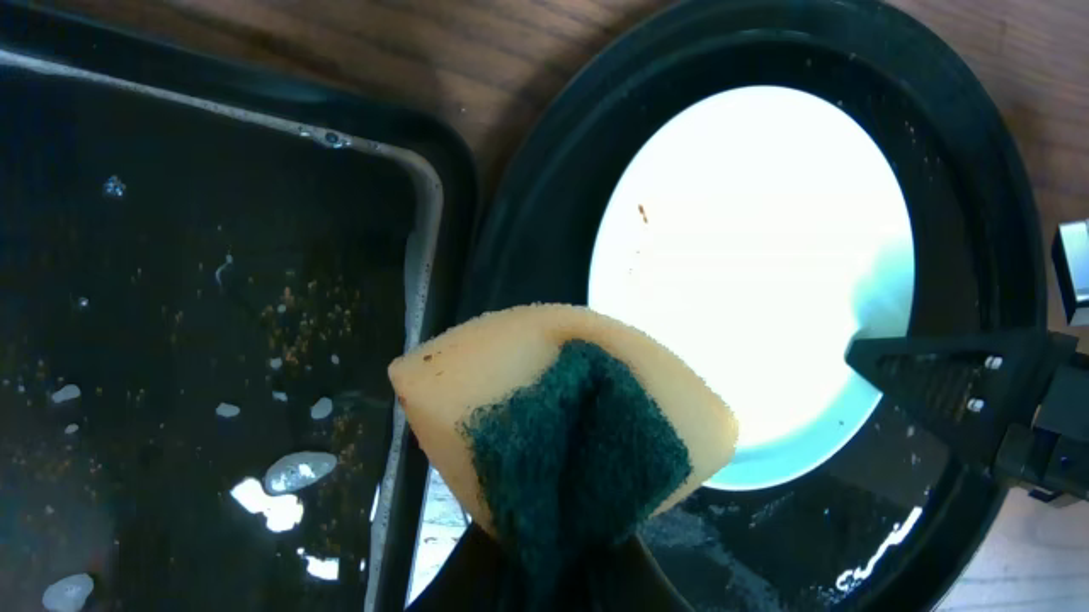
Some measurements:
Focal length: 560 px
Q: Report the depth value at the sponge seen at (x=572, y=427). Measure in inches.
A: Approximately 3 inches.
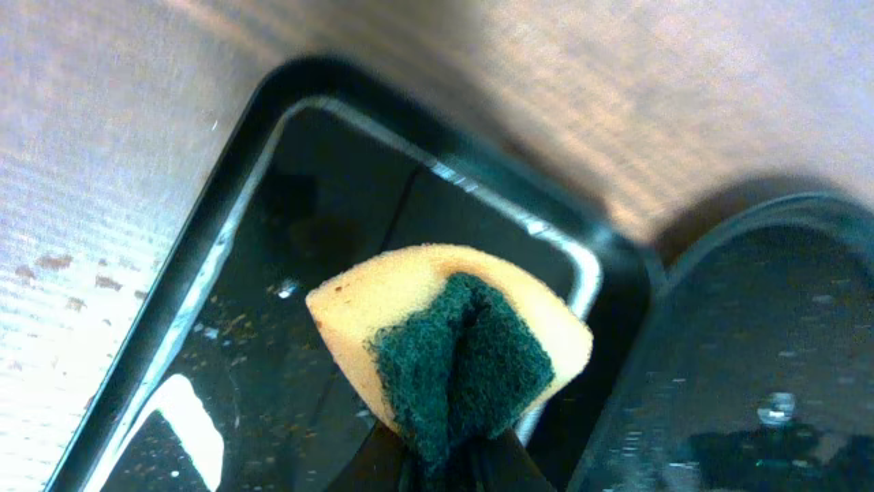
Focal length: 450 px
Q: Report the depth value at the rectangular tray seen at (x=350, y=179). Measure in inches.
A: Approximately 7 inches.
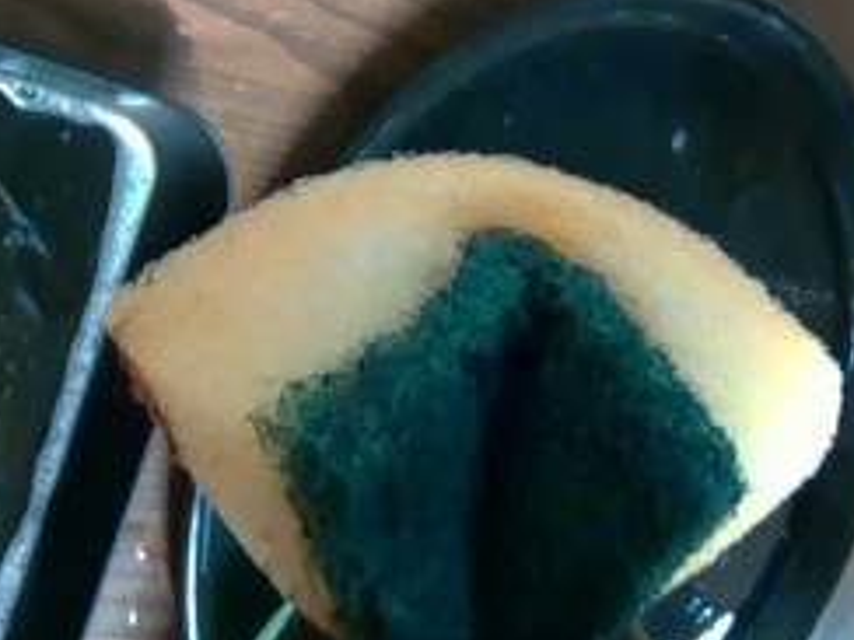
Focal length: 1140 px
Q: Report the depth value at the sponge seen at (x=491, y=393). Measure in inches.
A: Approximately 3 inches.
